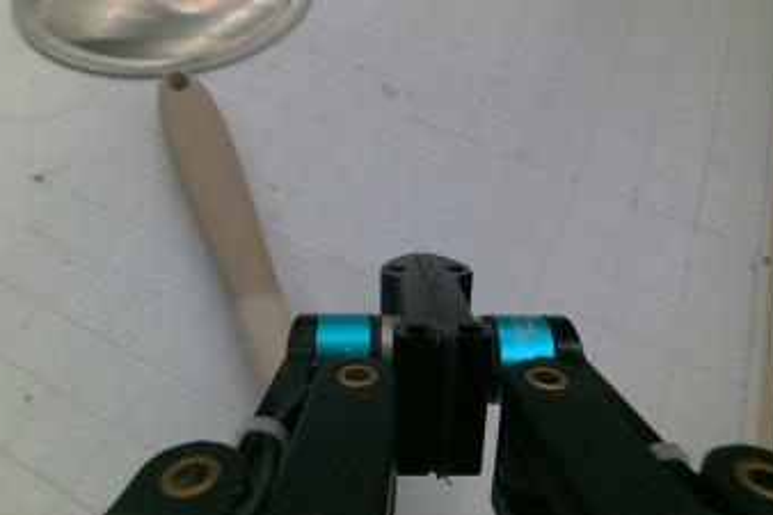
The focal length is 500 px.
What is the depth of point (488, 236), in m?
0.183
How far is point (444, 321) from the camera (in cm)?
7.6
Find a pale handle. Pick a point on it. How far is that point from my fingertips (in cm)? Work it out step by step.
Where the fingertips would meet: at (415, 307), depth ~ 11.4 cm
Pale handle: at (202, 152), depth ~ 18.4 cm
Ahead = object depth - fingertip depth = 18.4 - 11.4 = 7.0 cm
Right of the fingertips ~ -7.3 cm
Down from the fingertips ~ -5.3 cm
Total distance = sqrt(ahead**2 + right**2 + down**2) = sqrt(7.0**2 + (-7.3)**2 + (-5.3)**2) = 11.4 cm
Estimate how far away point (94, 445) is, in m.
0.140
